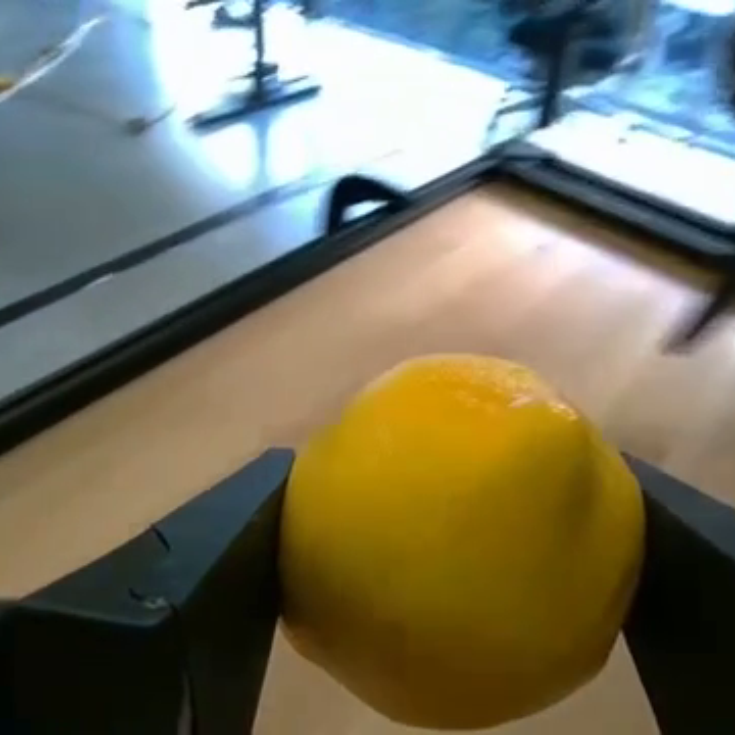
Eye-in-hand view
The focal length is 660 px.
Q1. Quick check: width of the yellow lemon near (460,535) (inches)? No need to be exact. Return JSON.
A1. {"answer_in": 2}

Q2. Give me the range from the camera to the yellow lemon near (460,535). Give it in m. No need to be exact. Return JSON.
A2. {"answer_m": 0.08}

